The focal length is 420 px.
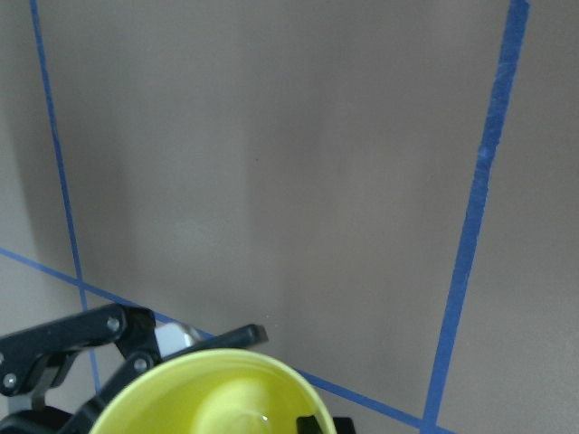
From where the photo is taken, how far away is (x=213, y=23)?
294 mm

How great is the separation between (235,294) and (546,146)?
0.852 ft

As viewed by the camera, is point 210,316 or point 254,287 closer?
point 254,287

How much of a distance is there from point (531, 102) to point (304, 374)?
269 millimetres

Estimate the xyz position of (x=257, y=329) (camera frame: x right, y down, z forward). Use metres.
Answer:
(-0.014, 0.048, 0.175)

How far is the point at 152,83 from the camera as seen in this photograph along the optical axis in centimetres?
33.8

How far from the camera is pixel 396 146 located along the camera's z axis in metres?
0.261

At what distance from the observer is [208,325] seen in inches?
15.77

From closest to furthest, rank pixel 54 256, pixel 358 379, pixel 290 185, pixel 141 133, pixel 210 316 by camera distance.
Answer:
pixel 290 185 → pixel 358 379 → pixel 141 133 → pixel 210 316 → pixel 54 256

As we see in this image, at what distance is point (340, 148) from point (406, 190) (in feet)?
0.168

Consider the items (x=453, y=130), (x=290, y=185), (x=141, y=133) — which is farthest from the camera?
(x=141, y=133)

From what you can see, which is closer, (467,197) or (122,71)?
(467,197)

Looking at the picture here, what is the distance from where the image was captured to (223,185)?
1.105 feet

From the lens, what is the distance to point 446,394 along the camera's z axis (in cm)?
30.0

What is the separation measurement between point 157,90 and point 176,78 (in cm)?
2.4

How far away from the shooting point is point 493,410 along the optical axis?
28.5 centimetres

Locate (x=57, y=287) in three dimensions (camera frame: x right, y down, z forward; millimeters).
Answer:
(-285, 89, 512)

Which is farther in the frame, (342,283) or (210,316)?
(210,316)

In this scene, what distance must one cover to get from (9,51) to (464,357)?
49.1cm

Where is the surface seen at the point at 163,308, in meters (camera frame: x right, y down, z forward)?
(-0.129, 0.095, 0.425)

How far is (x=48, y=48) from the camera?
0.383 meters

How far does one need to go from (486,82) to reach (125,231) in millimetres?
341

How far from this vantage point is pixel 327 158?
28.6 centimetres
